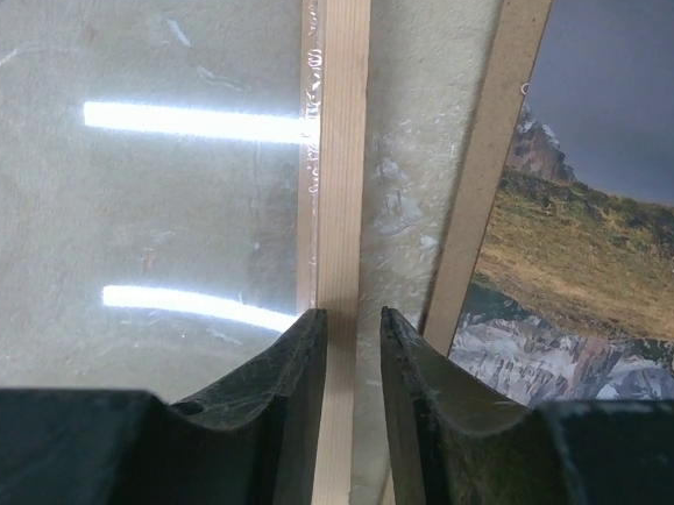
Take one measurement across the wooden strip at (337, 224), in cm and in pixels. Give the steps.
True size ≈ 1.3 cm
Edges: (317, 224), (360, 225)
Apparent size = √((360 - 317)² + (225 - 224)²) = 43 px
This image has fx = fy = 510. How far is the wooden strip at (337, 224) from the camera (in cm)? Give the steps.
Depth = focal length · true size / apparent size = 510 · 1.3 / 43 = 15.4 cm
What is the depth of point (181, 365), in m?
0.173
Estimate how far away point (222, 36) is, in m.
0.153
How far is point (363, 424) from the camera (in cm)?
18.3
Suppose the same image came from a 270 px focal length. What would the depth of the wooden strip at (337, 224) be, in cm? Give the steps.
Depth = focal length · true size / apparent size = 270 · 1.3 / 43 = 8.2 cm
